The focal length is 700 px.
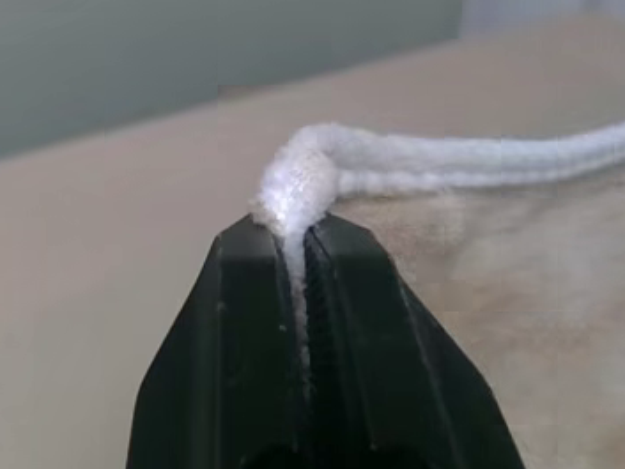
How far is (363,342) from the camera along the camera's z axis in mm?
70

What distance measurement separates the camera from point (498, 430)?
6.8cm

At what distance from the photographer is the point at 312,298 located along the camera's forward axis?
3.21 inches

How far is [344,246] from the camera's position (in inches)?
3.26

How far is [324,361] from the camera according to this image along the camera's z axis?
72mm

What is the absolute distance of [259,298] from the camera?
7.3 centimetres

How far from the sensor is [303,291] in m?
0.085

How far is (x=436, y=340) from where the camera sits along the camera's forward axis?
0.240 ft
